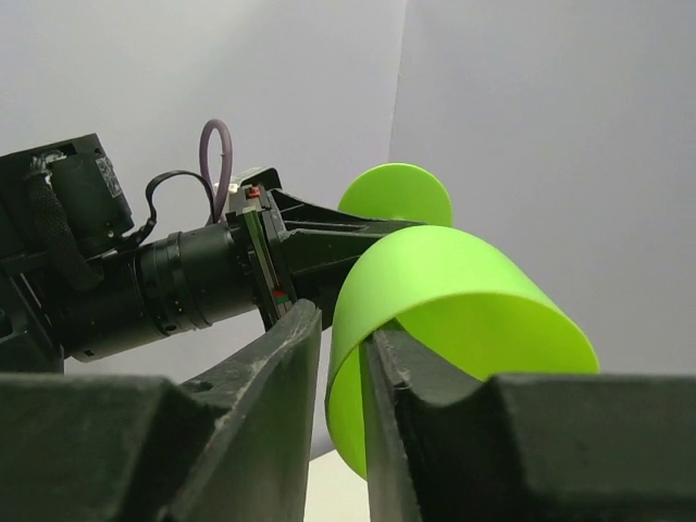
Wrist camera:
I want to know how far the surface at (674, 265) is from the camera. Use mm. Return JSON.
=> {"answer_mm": 529}
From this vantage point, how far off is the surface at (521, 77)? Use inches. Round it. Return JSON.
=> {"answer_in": 26}
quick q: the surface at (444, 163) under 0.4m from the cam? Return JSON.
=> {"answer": false}
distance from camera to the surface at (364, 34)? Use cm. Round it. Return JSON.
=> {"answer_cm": 74}
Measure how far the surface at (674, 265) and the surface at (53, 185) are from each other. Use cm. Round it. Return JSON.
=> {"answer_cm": 64}
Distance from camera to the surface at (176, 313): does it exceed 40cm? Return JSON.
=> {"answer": false}
